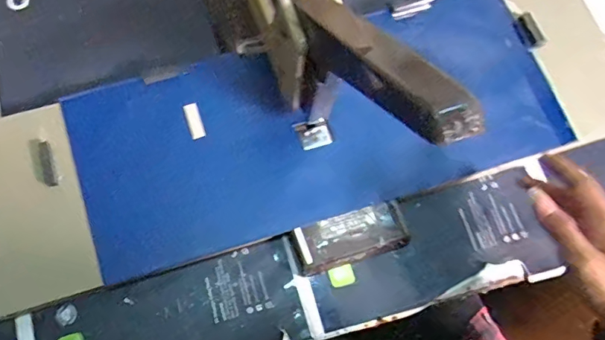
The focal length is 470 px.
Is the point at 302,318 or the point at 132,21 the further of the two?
the point at 132,21

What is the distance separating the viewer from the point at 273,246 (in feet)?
1.595

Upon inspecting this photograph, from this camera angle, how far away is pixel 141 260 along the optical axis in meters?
0.464

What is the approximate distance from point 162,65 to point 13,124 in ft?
0.556

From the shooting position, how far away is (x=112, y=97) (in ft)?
1.600

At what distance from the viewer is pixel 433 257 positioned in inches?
20.38

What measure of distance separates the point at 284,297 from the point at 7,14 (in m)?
0.461

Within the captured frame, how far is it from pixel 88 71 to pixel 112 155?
0.378ft

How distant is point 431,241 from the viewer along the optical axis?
522mm

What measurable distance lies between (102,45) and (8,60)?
110 mm

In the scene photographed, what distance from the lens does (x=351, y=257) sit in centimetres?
48.6

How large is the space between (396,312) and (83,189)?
343 millimetres

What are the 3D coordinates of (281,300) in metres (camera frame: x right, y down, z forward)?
(-0.024, 0.134, 0.471)

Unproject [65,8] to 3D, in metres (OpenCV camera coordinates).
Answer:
(-0.284, -0.192, 0.540)

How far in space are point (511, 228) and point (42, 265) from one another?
48.8 centimetres

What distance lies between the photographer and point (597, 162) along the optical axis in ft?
1.909

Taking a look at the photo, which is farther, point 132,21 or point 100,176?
point 132,21

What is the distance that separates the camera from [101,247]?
0.448m

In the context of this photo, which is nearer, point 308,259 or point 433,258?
point 308,259

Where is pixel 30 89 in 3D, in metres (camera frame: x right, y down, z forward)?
(-0.310, -0.091, 0.504)

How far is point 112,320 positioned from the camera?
44.2 cm
